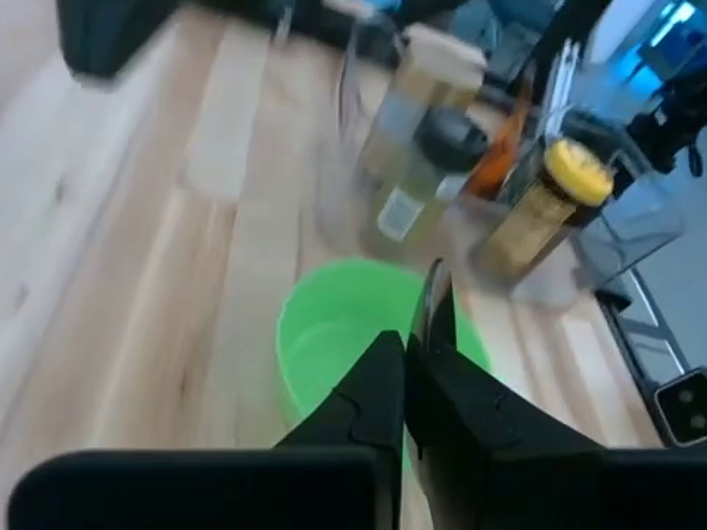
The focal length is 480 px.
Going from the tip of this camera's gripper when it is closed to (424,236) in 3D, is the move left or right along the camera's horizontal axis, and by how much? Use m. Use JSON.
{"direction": "right", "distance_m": 0.037}

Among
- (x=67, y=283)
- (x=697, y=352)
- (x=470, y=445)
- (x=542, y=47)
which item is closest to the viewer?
(x=470, y=445)

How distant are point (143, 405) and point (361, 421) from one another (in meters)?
0.196

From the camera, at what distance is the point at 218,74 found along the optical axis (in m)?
0.430

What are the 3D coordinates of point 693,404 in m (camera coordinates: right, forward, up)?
(0.238, 0.324, -0.098)

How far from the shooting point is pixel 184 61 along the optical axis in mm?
424

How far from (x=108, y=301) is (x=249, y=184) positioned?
136mm

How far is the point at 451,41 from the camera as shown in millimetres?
367

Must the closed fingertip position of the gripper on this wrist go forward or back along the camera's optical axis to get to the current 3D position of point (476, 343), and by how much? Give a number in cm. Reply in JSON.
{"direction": "forward", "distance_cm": 16.1}

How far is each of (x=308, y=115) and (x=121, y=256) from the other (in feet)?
0.765

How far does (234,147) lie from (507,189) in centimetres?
21.9

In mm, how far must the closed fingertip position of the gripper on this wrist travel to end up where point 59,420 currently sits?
181

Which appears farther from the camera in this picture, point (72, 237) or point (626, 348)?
point (626, 348)

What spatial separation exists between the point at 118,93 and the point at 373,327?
0.261 metres

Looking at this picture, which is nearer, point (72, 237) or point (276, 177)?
point (72, 237)

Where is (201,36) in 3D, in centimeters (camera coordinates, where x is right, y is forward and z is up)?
(-14.6, 46.3, 22.0)

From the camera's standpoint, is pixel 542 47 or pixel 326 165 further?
pixel 542 47

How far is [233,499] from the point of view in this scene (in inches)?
1.40

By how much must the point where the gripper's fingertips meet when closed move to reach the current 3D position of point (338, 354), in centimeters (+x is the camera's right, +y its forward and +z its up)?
(-2.2, 17.6, -3.3)

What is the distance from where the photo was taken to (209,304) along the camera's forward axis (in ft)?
0.906

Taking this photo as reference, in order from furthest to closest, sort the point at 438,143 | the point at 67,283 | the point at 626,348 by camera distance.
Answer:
the point at 626,348 → the point at 438,143 → the point at 67,283

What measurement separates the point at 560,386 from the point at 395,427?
31.6 cm

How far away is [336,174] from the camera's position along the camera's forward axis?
0.399m

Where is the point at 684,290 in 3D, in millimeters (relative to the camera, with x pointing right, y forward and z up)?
(1421, 1990, -110)

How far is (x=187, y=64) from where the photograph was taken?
424 mm

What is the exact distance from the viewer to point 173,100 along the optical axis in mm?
384

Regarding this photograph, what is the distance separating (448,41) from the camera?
36.1 cm
